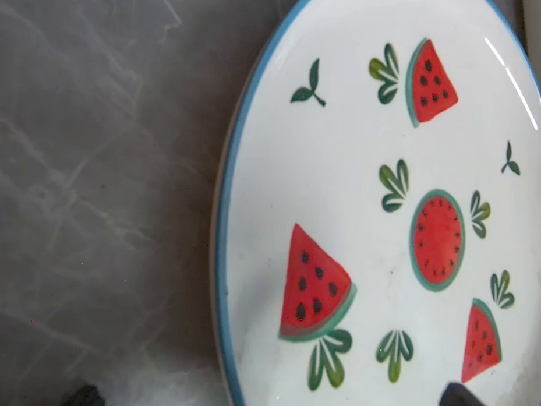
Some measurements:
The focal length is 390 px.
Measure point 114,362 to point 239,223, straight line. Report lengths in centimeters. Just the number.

4.6

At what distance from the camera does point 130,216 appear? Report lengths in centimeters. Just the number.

10.5

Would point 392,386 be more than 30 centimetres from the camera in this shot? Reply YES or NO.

NO.

